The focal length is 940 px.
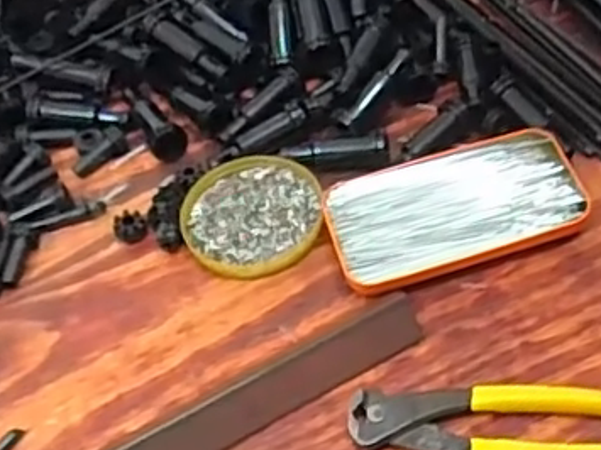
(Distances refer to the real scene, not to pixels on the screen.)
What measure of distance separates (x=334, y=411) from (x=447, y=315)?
0.267ft

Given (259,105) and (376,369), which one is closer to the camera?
(376,369)

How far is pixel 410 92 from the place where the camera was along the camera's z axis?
61.6 cm

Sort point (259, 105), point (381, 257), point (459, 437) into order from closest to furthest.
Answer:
point (459, 437), point (381, 257), point (259, 105)

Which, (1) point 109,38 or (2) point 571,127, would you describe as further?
(1) point 109,38

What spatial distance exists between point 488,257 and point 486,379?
2.82 inches

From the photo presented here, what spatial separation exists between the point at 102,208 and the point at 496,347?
10.28 inches

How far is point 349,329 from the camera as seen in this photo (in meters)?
0.490

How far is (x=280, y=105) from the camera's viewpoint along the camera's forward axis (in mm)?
606

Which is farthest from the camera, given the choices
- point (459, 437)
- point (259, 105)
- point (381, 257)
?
point (259, 105)

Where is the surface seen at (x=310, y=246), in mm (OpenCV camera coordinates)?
(6, 12, 550)

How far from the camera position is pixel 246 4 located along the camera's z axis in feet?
2.120

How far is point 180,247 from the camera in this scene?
1.843 feet

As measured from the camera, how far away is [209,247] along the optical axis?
1.833ft

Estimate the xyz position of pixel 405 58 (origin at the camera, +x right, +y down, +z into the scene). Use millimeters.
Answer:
(68, -108, 605)

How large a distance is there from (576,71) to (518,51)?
0.143ft

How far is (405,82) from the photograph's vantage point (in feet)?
2.015

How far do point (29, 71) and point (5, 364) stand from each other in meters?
0.210

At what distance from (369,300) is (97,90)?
258mm

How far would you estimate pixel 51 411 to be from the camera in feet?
1.679

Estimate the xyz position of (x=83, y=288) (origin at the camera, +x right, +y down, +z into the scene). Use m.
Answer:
(-0.127, 0.037, 0.564)

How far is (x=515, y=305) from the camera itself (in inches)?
20.01
